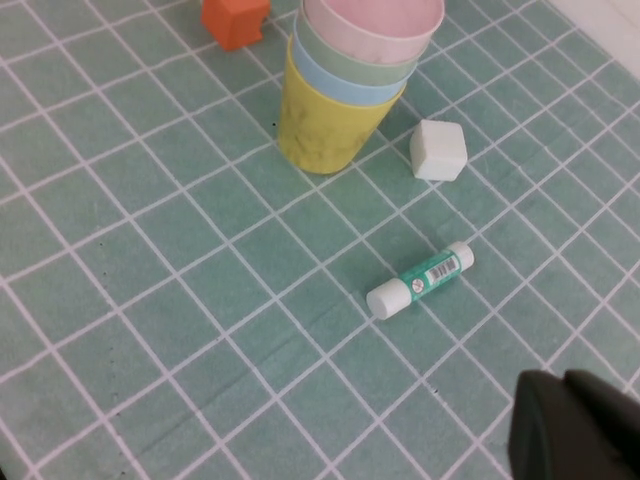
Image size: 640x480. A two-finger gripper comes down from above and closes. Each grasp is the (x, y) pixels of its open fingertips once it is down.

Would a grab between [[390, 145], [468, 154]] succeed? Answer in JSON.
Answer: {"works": true}

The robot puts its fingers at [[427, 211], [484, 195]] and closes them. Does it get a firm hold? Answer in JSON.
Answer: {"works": false, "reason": "misses"}

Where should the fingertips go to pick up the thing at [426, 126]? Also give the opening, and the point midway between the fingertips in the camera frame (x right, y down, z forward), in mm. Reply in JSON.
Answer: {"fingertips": [[414, 122], [456, 192]], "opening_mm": 68, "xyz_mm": [94, -71, 466]}

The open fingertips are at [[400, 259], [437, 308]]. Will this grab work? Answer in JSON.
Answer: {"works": true}

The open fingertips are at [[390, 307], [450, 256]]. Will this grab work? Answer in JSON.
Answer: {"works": false, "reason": "too_narrow"}

